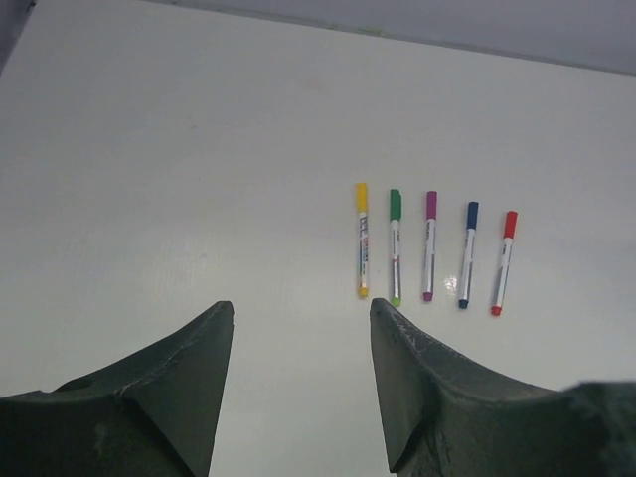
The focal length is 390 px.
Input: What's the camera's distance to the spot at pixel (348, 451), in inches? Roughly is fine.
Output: 14 in
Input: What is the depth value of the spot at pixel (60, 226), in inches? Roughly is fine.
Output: 16 in
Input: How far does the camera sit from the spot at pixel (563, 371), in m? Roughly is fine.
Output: 0.41 m
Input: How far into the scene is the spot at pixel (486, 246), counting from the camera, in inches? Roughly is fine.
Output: 18 in
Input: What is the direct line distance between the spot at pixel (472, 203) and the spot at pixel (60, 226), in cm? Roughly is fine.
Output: 47 cm
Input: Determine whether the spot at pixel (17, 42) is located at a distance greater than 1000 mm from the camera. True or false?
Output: False
